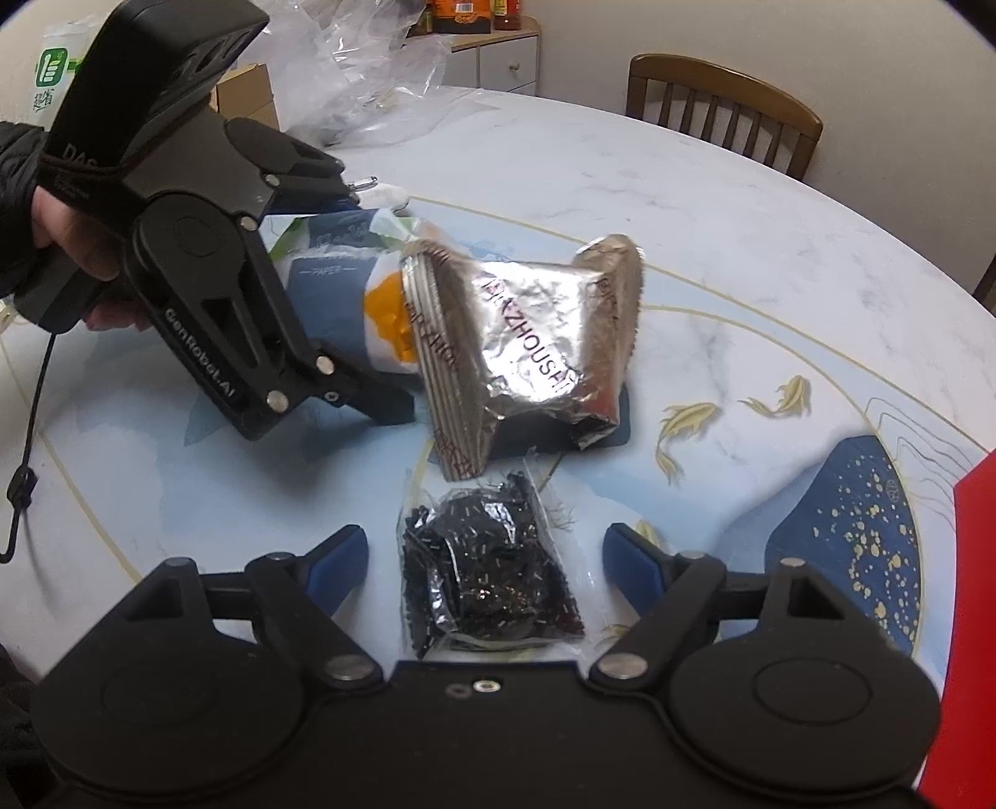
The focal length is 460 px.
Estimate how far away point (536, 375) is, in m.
0.156
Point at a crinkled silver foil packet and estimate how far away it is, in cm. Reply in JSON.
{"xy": [510, 338], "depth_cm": 15.6}
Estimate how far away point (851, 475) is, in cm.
17.6
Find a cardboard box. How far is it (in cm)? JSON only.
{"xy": [243, 94], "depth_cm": 27.5}
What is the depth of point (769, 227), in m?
0.302
